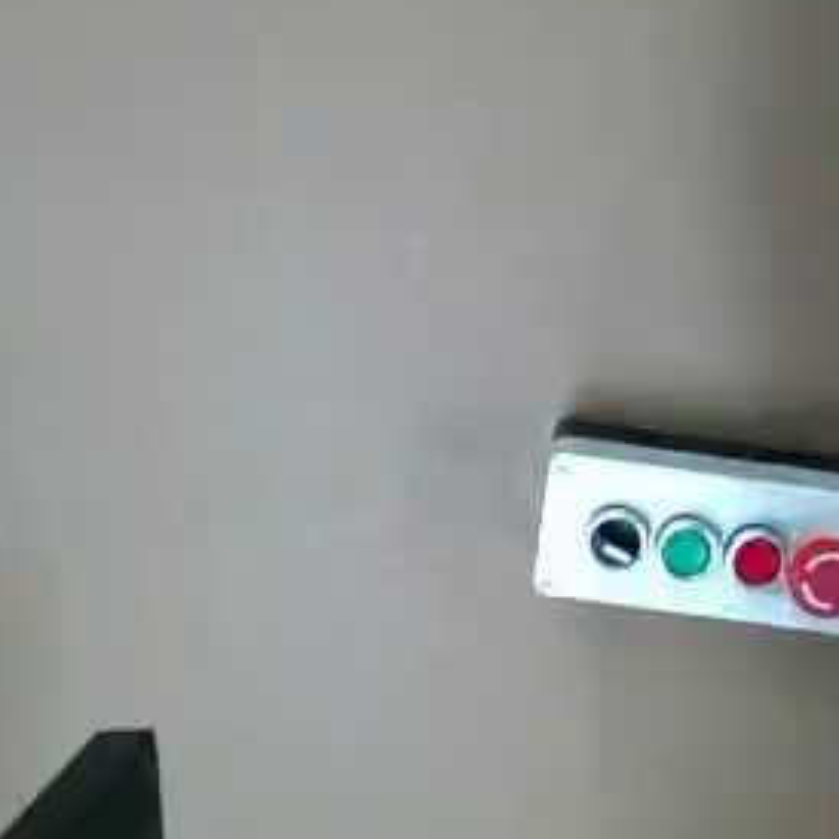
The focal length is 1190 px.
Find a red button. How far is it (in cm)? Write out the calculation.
Pixel: (831, 574)
Edges: (829, 537), (829, 617)
Apparent size = 617 - 537 = 80 px
Physical size ≈ 3.6 cm
Depth = focal length × physical size / apparent size = 1190 × 3.6 / 80 = 53.5 cm
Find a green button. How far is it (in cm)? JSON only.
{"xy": [687, 549], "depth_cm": 55.4}
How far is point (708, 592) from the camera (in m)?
0.56
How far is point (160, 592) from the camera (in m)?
0.64
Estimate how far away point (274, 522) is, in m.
0.63
